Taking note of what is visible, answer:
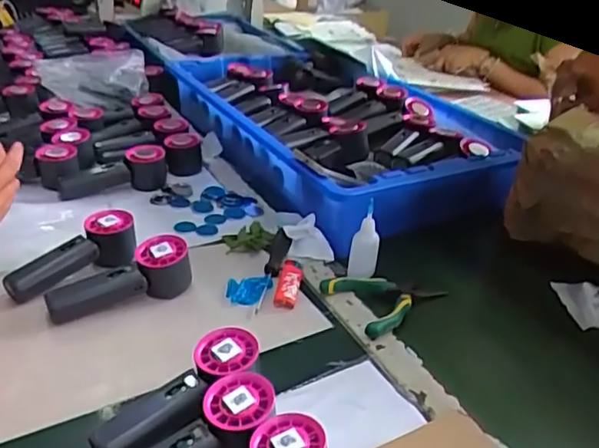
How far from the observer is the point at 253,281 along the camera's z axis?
2.225 ft

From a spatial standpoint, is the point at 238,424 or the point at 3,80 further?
the point at 3,80

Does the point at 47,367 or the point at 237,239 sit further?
the point at 237,239

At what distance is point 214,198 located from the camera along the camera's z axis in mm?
862

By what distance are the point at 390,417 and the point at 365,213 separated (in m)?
0.259

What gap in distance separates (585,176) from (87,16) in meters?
1.689

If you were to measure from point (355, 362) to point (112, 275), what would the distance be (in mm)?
281

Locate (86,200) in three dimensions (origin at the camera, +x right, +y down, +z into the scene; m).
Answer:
(-0.322, -0.035, 0.873)

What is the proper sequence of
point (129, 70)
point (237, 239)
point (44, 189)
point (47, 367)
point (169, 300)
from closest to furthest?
point (47, 367) < point (169, 300) < point (237, 239) < point (44, 189) < point (129, 70)

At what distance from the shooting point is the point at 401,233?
2.716 ft

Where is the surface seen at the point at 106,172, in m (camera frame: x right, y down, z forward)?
(-0.288, -0.077, 0.861)

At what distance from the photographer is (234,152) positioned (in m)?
0.974

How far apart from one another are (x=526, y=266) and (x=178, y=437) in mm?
527

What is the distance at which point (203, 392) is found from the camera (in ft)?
1.595

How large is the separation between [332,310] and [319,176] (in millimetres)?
172

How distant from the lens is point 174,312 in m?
0.638

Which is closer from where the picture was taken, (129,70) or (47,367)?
(47,367)

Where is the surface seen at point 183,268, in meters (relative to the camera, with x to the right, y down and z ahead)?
(-0.132, 0.051, 0.655)

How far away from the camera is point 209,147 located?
1.012m

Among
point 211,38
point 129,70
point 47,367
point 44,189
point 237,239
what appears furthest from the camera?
point 211,38

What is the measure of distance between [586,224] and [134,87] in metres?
0.825

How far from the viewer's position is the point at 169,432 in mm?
459

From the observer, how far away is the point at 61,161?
0.862 m
